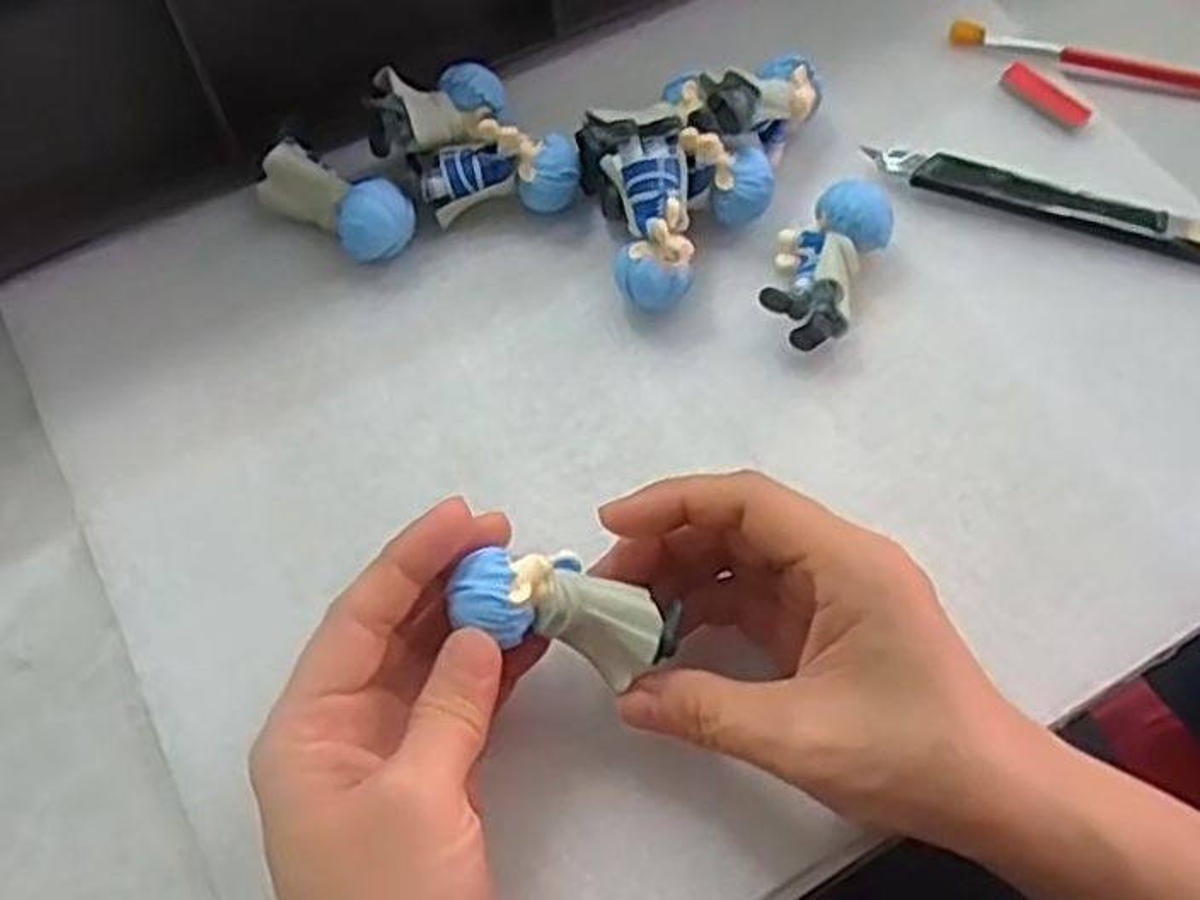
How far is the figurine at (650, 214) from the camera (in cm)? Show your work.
Opposite edges: (626, 110), (651, 313)
True size ≈ 7.2 cm
Apparent size = sqrt((651 - 626)^2 + (313 - 110)^2) = 205 px
Focal length ≈ 1090 px
Depth = focal length * true size / apparent size = 1090 * 7.2 / 205 = 38.3 cm
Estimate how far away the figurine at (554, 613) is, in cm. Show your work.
Opposite edges: (454, 568), (673, 653)
True size ≈ 6.4 cm
Apparent size = sqrt((673 - 454)^2 + (653 - 568)^2) = 235 px
Depth = focal length * true size / apparent size = 1090 * 6.4 / 235 = 29.7 cm
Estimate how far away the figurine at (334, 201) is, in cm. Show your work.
Opposite edges: (266, 154), (410, 240)
True size ≈ 6.1 cm
Apparent size = sqrt((410 - 266)^2 + (240 - 154)^2) = 168 px
Depth = focal length * true size / apparent size = 1090 * 6.1 / 168 = 39.6 cm
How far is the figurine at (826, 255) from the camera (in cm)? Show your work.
Opposite edges: (869, 181), (791, 345)
True size ≈ 6.4 cm
Apparent size = sqrt((869 - 791)^2 + (345 - 181)^2) = 182 px
Depth = focal length * true size / apparent size = 1090 * 6.4 / 182 = 38.3 cm
